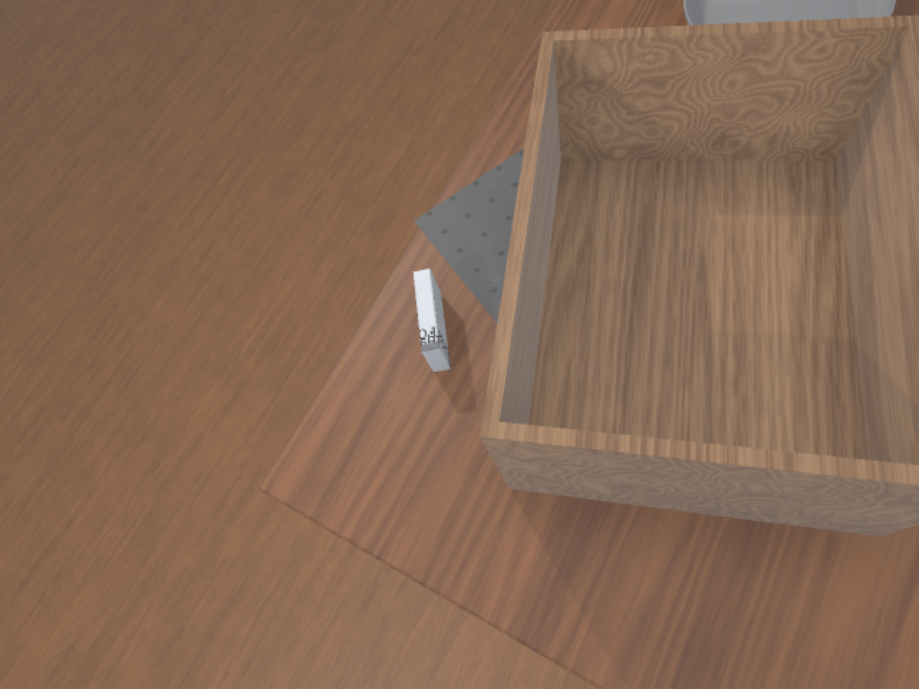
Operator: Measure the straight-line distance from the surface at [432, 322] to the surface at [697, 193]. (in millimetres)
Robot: 209
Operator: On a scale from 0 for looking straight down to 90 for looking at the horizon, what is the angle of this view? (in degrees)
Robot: 27
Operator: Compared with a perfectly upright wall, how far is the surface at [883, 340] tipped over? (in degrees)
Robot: 0
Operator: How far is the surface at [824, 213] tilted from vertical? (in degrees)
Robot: 90
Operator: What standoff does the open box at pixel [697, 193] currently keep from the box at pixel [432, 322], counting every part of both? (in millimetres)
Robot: 50
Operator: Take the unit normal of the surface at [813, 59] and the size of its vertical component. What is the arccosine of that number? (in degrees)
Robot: 90
